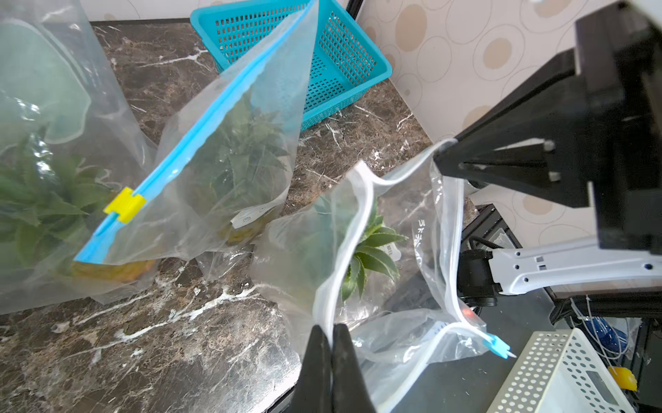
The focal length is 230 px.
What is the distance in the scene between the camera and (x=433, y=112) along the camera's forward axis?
700mm

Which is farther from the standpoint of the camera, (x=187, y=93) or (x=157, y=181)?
(x=187, y=93)

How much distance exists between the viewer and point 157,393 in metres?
0.30

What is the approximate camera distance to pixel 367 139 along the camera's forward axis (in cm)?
58.6

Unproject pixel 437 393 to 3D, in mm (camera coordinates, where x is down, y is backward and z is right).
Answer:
(321, -423, 201)

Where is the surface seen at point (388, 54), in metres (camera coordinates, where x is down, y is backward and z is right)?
(-0.463, -0.749, 0.196)

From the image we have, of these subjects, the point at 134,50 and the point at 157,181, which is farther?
the point at 134,50

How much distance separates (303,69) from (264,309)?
329 mm

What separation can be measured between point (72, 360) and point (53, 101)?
0.29 meters

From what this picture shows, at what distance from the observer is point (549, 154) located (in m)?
0.12

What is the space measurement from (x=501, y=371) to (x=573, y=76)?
585mm

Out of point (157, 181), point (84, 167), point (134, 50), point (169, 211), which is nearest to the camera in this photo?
point (157, 181)

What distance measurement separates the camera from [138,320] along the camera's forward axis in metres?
0.32

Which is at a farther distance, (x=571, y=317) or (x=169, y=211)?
(x=571, y=317)

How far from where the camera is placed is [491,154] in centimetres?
14.9

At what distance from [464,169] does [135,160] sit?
0.964ft

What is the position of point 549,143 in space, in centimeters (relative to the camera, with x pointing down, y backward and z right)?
(-2.9, -11.2, 10.7)

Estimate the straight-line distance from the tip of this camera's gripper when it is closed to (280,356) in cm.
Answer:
32.4

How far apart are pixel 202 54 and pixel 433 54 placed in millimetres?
588

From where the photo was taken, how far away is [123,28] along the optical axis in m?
0.46

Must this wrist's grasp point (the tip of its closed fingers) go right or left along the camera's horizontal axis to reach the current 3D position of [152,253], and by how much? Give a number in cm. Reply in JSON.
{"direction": "left", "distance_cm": 11.2}

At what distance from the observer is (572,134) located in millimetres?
102

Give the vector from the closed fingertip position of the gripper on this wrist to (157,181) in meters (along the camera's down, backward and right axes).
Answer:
(-0.063, -0.023, -0.087)

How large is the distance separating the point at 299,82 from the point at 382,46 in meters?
0.69

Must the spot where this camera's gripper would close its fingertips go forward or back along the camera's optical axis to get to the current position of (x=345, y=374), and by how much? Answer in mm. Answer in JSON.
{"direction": "back", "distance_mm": 28}

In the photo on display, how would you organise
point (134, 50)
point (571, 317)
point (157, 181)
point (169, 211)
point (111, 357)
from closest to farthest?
point (157, 181), point (169, 211), point (111, 357), point (134, 50), point (571, 317)

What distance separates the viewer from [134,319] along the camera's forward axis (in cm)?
31.7
